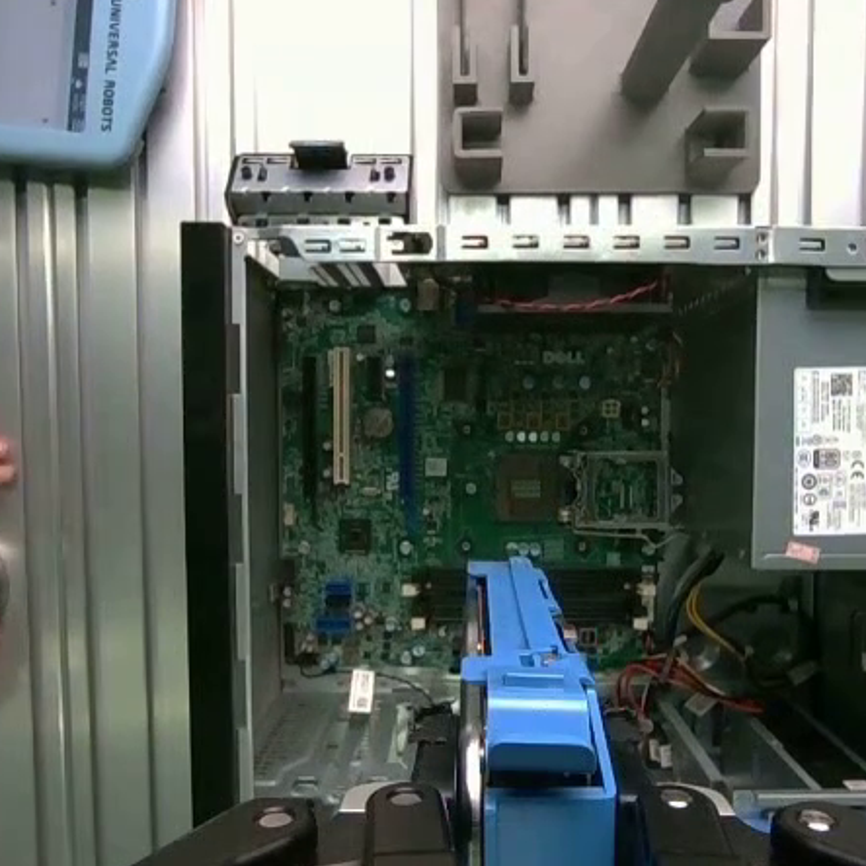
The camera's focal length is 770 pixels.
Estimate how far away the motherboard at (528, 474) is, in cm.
48.8
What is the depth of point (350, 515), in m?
0.497
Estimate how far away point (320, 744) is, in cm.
42.5
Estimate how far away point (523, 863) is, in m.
0.118
